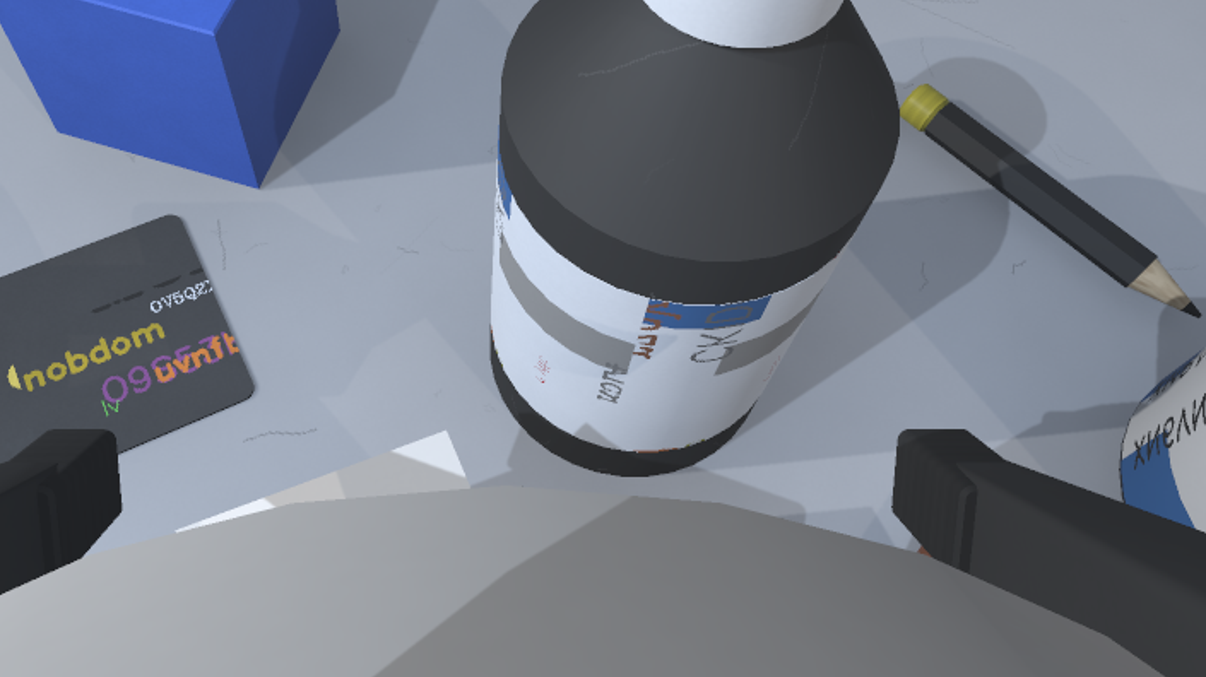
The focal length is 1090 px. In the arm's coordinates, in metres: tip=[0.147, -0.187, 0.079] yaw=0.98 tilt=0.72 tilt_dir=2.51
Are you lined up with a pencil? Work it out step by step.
Pencil: pixel (1042, 197)
Where the gripper would land if it went straight down: (489, 645)
Error right in the image: about 0.133 m
Error up in the image: about 0.106 m
Image right, in the arm's axes = (cos(yaw), sin(yaw)) = (cos(0.98), sin(0.98)) = (0.557, 0.830)
Image up, in the arm's axes = (-sin(yaw), cos(yaw)) = (-0.830, 0.557)
Move = error right * image right + error up * image up = 0.133 * (0.557, 0.830) + 0.106 * (-0.830, 0.557) = (-0.014, 0.169) m
New position = tip + move = (0.147, -0.187) + (-0.014, 0.169) = (0.133, -0.018) m
Length of the move = sqrt((-0.014)^2 + 0.169^2) = 0.170 m
Lined up (within 0.02 m)? 0.170 >= 0.02, so no
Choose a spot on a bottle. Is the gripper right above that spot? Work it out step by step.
Bottle: pixel (679, 180)
Where the gripper would land if it went straight down: (489, 645)
Error right in the image: about 0.024 m
Error up in the image: about 0.044 m
Image right, in the arm's axes = (cos(yaw), sin(yaw)) = (cos(0.98), sin(0.98)) = (0.557, 0.830)
Image up, in the arm's axes = (-sin(yaw), cos(yaw)) = (-0.830, 0.557)
Move = error right * image right + error up * image up = 0.024 * (0.557, 0.830) + 0.044 * (-0.830, 0.557) = (-0.023, 0.044) m
New position = tip + move = (0.147, -0.187) + (-0.023, 0.044) = (0.124, -0.143) m
Length of the move = sqrt((-0.023)^2 + 0.044^2) = 0.050 m
Lined up (within 0.02 m)? 0.050 >= 0.02, so no
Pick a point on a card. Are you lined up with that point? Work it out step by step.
Card: pixel (29, 366)
Where the gripper would land if it went straight down: (489, 645)
Error right in the image: about -0.103 m
Error up in the image: about 0.060 m
Image right, in the arm's axes = (cos(yaw), sin(yaw)) = (cos(0.98), sin(0.98)) = (0.557, 0.830)
Image up, in the arm's axes = (-sin(yaw), cos(yaw)) = (-0.830, 0.557)
Move = error right * image right + error up * image up = -0.103 * (0.557, 0.830) + 0.060 * (-0.830, 0.557) = (-0.107, -0.052) m
New position = tip + move = (0.147, -0.187) + (-0.107, -0.052) = (0.040, -0.239) m
Length of the move = sqrt((-0.107)^2 + (-0.052)^2) = 0.119 m
Lined up (within 0.02 m)? 0.119 >= 0.02, so no
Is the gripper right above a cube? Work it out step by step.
Cube: pixel (168, 29)
Where the gripper would land if it went straight down: (489, 645)
Error right in the image: about -0.068 m
Error up in the image: about 0.112 m
Image right, in the arm's axes = (cos(yaw), sin(yaw)) = (cos(0.98), sin(0.98)) = (0.557, 0.830)
Image up, in the arm's axes = (-sin(yaw), cos(yaw)) = (-0.830, 0.557)
Move = error right * image right + error up * image up = -0.068 * (0.557, 0.830) + 0.112 * (-0.830, 0.557) = (-0.131, 0.006) m
New position = tip + move = (0.147, -0.187) + (-0.131, 0.006) = (0.016, -0.181) m
Length of the move = sqrt((-0.131)^2 + 0.006^2) = 0.131 m
Lined up (within 0.02 m)? 0.131 >= 0.02, so no
